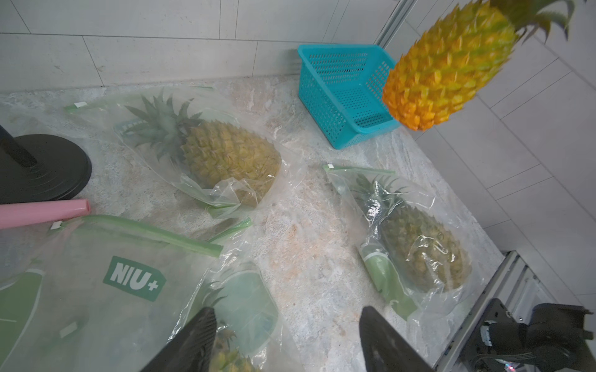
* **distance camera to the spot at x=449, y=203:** 589 millimetres.
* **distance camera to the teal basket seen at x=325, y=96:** 458 millimetres.
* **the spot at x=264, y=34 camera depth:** 485 millimetres.
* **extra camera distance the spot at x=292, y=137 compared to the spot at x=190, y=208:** 150 millimetres.
